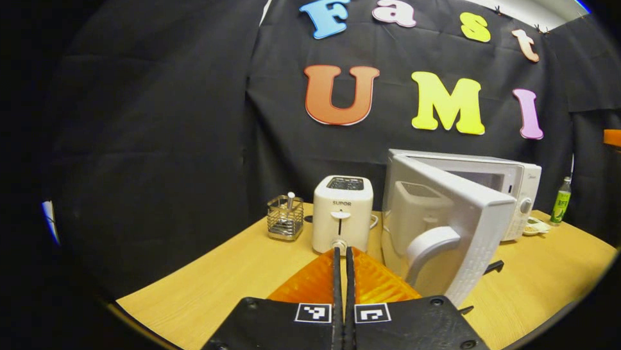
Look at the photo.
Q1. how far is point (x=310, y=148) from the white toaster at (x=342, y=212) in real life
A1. about 495 mm

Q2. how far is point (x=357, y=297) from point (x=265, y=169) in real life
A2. about 846 mm

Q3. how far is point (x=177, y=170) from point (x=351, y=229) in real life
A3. about 631 mm

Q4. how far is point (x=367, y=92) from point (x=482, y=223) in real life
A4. about 777 mm

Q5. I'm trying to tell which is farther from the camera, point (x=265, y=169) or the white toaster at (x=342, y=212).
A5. point (x=265, y=169)

